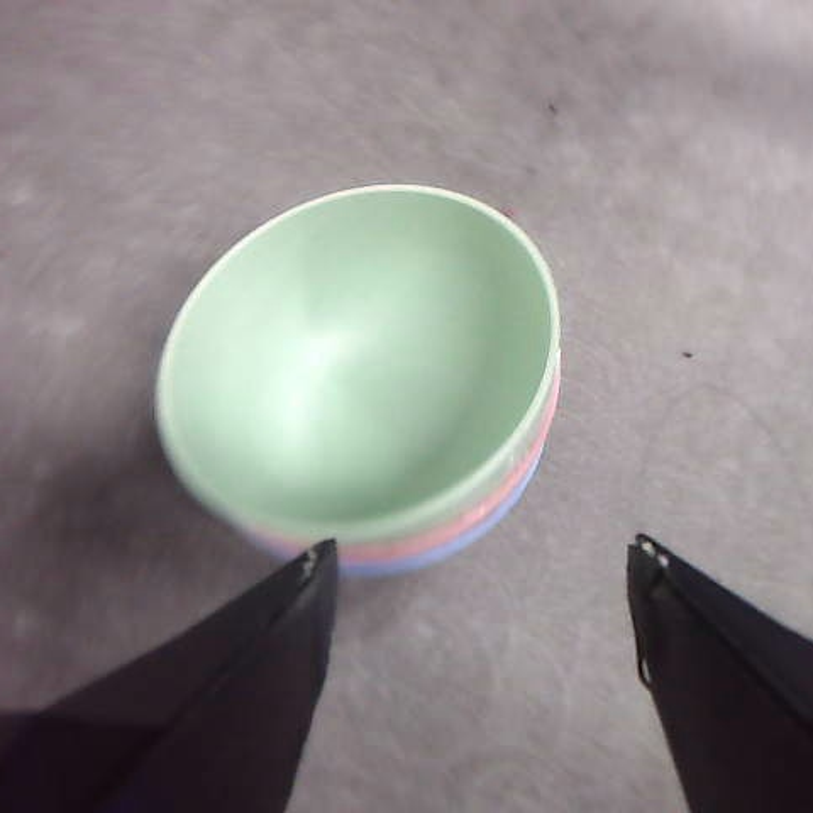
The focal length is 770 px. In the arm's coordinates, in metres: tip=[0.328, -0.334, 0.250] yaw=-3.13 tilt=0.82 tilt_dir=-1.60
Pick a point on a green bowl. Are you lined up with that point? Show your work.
Green bowl: at (353, 358)
Spot straight below the gripper: (466, 702)
Offset right in the image ≈ -0.054 m
Offset up in the image ≈ 0.146 m
Image right, in the arm's axes = (cos(yaw), sin(yaw)) = (cos(-3.13), sin(-3.13)) = (-1.000, -0.012)
Image up, in the arm's axes = (-sin(yaw), cos(yaw)) = (0.012, -1.000)
Move = offset right · image right + offset up · image up = -0.054 · (-1.000, -0.012) + 0.146 · (0.012, -1.000) = (0.056, -0.145) m
New position = tip + move = (0.328, -0.334) + (0.056, -0.145) = (0.384, -0.479) m
Distance to move = √(0.056² + (-0.145)²) = 0.155 m
Lined up (within 0.02 m)? 0.155 ≥ 0.02, so no
